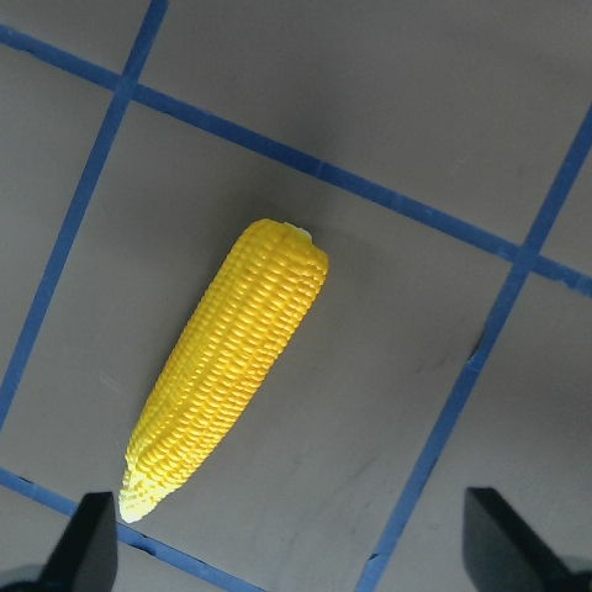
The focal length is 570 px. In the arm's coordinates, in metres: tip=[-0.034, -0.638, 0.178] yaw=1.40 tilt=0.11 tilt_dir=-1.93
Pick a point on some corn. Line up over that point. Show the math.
Corn: at (265, 286)
Where the gripper would land: (292, 374)
Offset right in the picture: about -0.012 m
Offset up in the picture: about 0.053 m
Picture right, in the arm's axes = (cos(yaw), sin(yaw)) = (cos(1.40), sin(1.40)) = (0.170, 0.985)
Picture up, in the arm's axes = (-sin(yaw), cos(yaw)) = (-0.985, 0.170)
Move = offset right * picture right + offset up * picture up = -0.012 * (0.170, 0.985) + 0.053 * (-0.985, 0.170) = (-0.054, -0.003) m
Goal = tip + move = (-0.034, -0.638) + (-0.054, -0.003) = (-0.088, -0.641) m
Length of the move = sqrt((-0.054)^2 + (-0.003)^2) = 0.054 m
Lined up to begin with (within 0.02 m)? 0.054 >= 0.02, so no
